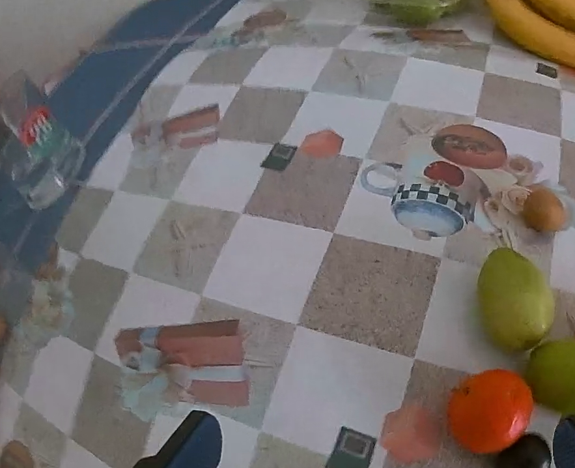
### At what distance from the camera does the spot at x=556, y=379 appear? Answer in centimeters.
I'd say 13.6 centimeters.

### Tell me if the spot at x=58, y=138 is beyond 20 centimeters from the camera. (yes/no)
yes

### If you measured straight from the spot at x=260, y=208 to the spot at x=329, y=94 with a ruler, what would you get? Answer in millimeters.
Looks like 115 millimeters.

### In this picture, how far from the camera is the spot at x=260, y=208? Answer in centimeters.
The depth is 26.3 centimeters.

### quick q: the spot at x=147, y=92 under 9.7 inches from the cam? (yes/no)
no

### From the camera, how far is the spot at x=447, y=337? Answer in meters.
It's about 0.188 meters away.

